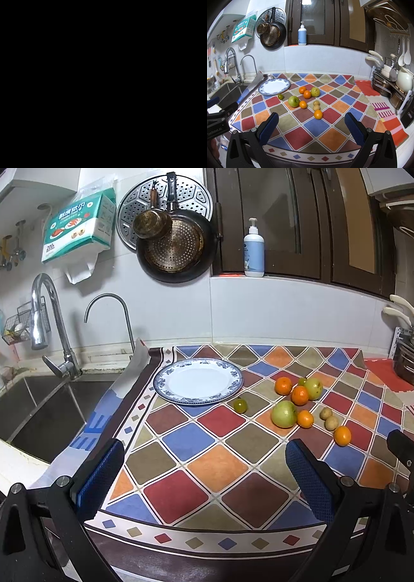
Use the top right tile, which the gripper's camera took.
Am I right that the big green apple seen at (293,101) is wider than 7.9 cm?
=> no
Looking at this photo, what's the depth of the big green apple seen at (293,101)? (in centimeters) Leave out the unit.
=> 31.5
